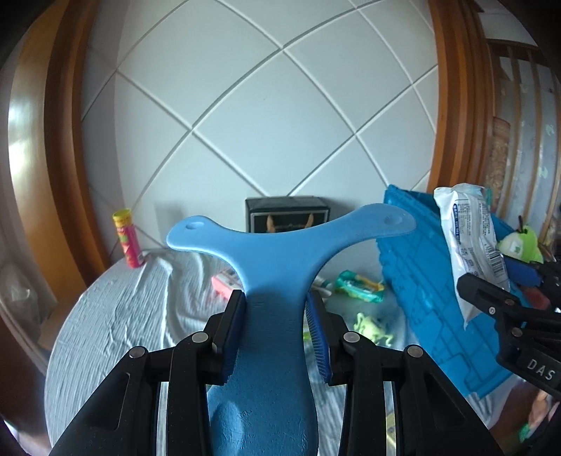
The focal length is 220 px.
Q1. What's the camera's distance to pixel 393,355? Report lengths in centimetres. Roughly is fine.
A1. roughly 6 centimetres

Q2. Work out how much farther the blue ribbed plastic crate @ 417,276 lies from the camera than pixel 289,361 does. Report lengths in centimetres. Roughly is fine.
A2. roughly 32 centimetres

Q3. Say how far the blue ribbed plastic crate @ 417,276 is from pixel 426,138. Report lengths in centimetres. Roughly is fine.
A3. roughly 77 centimetres

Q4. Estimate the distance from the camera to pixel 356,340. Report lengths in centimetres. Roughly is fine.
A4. roughly 7 centimetres

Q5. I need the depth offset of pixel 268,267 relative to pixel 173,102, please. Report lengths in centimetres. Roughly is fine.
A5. roughly -41 centimetres

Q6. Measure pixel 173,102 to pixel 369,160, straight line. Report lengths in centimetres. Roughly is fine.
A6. roughly 75 centimetres

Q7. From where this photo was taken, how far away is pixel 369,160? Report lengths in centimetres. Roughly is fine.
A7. roughly 77 centimetres

